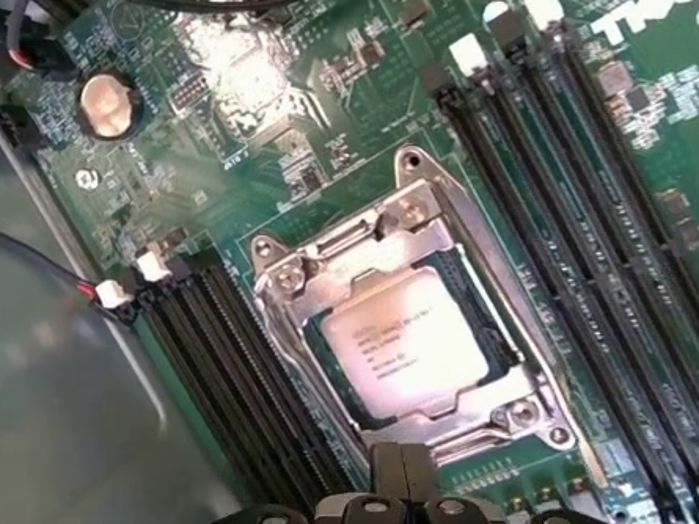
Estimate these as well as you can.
what is distance of the surface at (451,289) to the camera
Answer in mm. Digits only.
185
Which would the camera see as farther away: the surface at (347,124) or the surface at (247,421)?
surface at (247,421)
how far the surface at (247,421) from the surface at (7,96)
Answer in mm. Digits only.
145
Work out how far the surface at (346,284) is from the camera's viewpoint. Answer in mm. Digits only.
192
how far away is the surface at (658,507) from the camera in this shot
Answer in mm. Digits only.
181
